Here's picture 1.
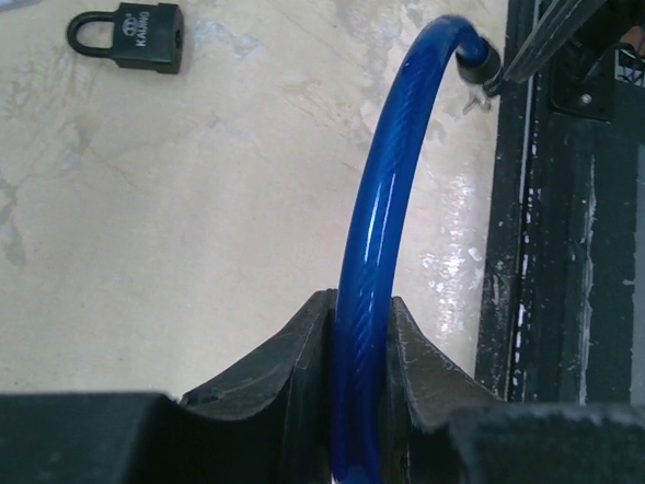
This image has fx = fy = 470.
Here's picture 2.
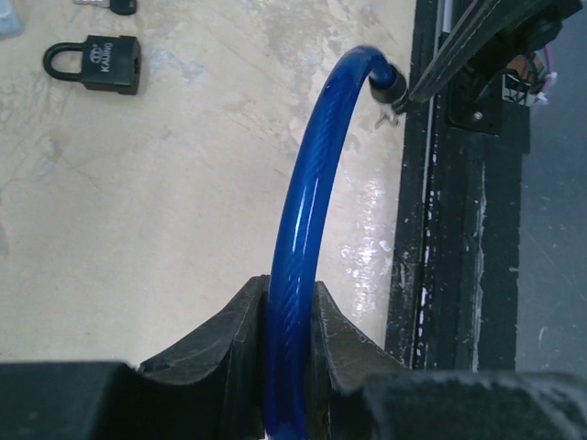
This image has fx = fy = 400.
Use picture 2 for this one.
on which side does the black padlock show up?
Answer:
Left
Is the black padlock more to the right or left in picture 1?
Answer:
Left
